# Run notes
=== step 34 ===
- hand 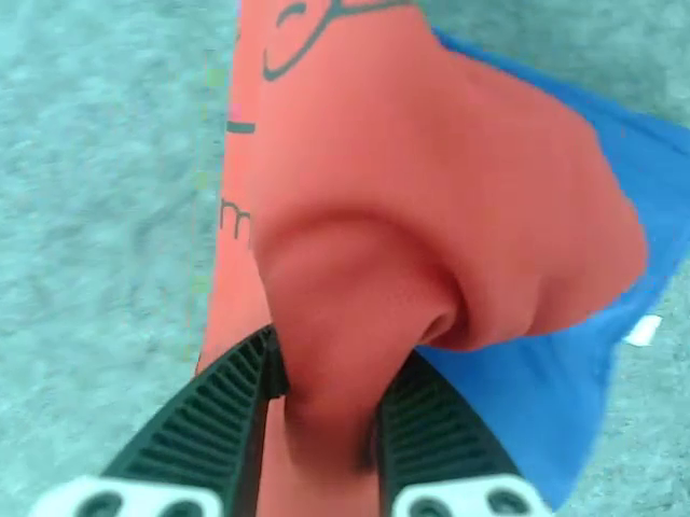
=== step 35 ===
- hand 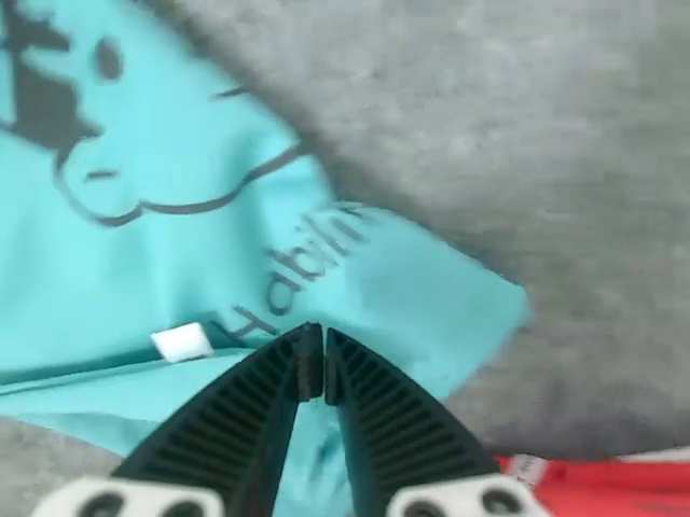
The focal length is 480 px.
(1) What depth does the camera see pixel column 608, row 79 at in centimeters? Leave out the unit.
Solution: 15.1
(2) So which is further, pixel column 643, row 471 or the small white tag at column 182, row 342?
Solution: pixel column 643, row 471
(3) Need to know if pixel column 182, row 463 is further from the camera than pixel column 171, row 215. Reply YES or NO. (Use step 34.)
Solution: NO
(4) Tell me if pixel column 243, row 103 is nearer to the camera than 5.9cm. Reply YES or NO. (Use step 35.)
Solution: NO
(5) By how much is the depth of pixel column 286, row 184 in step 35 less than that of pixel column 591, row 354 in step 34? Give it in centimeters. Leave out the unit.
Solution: 8.7
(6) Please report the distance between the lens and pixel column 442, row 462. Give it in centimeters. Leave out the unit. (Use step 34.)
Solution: 8.5
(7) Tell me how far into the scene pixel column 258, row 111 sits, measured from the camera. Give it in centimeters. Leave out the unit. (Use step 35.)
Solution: 14.3
